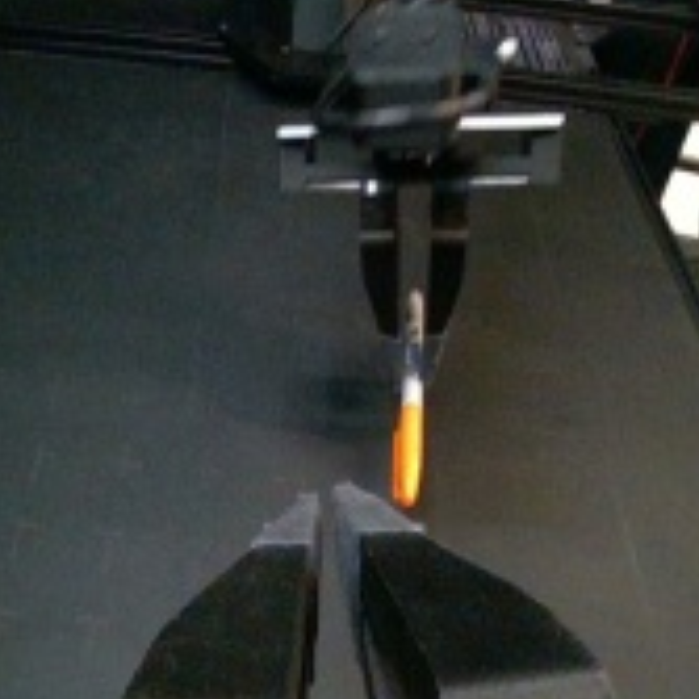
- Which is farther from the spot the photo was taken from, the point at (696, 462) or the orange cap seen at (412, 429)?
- The point at (696, 462)
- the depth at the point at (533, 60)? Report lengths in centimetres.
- Approximately 78.2 cm
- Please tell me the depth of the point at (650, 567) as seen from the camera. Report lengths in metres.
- Approximately 0.401 m
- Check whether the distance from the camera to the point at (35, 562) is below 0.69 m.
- Yes
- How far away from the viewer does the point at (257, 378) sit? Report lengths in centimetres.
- Approximately 44.0 cm
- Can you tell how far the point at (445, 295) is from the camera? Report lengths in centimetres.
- Approximately 38.8 cm
